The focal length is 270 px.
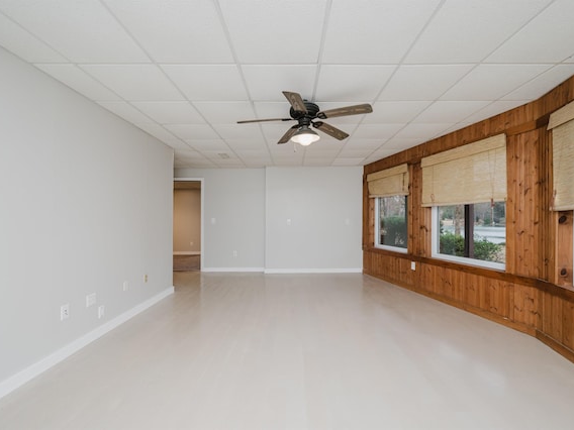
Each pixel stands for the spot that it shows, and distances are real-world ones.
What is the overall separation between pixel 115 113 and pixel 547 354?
5010 millimetres

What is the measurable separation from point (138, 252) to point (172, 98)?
2117 mm

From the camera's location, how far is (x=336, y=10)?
1586 mm

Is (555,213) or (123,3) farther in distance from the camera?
(555,213)

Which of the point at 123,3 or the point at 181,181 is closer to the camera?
the point at 123,3

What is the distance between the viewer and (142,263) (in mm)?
3835

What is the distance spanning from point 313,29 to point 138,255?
11.2ft

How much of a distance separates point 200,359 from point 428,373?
1.92 metres

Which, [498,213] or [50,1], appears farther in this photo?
[498,213]

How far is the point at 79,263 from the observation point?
269 centimetres

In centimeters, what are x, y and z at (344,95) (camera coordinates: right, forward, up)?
(55, 262, 115)

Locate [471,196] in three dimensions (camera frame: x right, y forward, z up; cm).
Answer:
(243, 354, 25)

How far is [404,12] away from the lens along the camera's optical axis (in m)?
1.59

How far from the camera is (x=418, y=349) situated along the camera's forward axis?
2.56m

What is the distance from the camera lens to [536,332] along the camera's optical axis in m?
2.78

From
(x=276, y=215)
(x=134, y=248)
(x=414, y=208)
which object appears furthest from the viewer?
(x=276, y=215)

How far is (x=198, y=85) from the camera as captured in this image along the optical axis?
2.47 meters

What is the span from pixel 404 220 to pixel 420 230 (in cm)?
63

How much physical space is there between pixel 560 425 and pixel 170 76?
3658 millimetres

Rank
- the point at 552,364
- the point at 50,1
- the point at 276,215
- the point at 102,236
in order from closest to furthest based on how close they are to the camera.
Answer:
the point at 50,1
the point at 552,364
the point at 102,236
the point at 276,215

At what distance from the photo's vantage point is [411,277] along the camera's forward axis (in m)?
4.66

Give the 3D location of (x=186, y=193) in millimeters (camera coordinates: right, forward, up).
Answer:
(-3374, 9331, 733)

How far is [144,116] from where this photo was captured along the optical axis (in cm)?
323
